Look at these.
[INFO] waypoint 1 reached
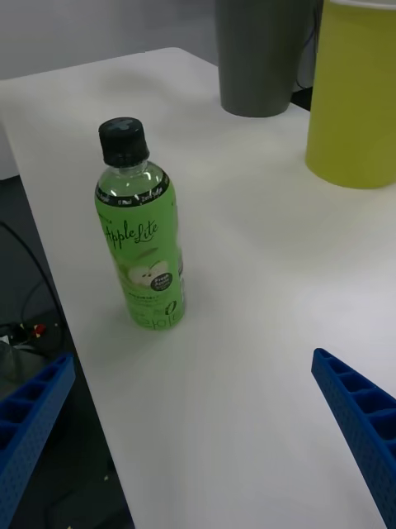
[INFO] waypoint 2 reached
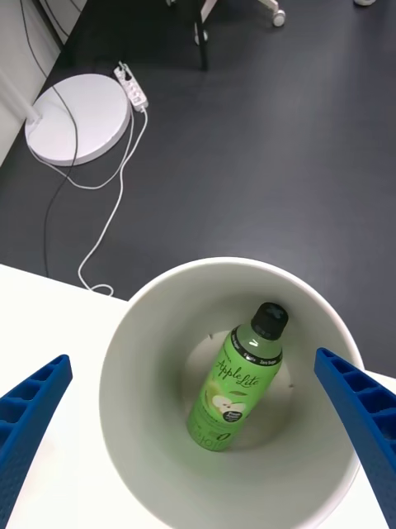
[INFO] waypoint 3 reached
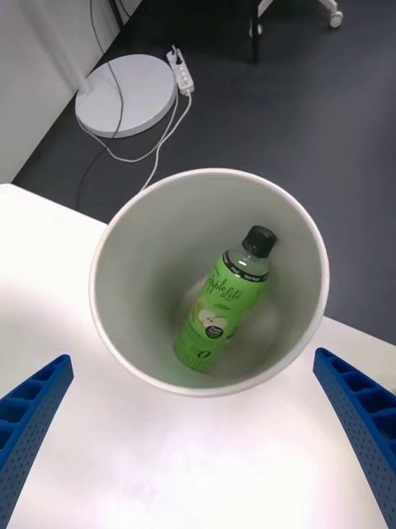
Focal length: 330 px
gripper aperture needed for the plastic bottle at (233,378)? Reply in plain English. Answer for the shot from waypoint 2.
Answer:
Best guess: 6.0 cm.
